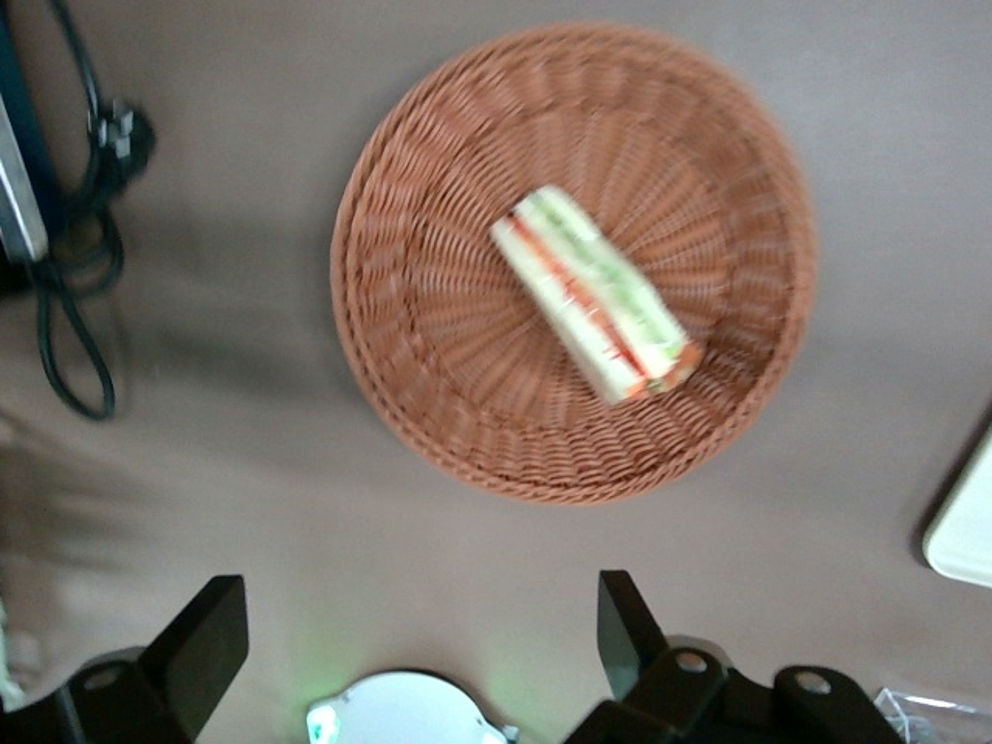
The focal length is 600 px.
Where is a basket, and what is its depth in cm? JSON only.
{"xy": [419, 357], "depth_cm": 42.2}
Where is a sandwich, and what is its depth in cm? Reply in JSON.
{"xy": [597, 295], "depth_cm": 32.7}
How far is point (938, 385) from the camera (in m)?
0.444
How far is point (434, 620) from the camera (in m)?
0.535
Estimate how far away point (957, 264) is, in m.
0.411
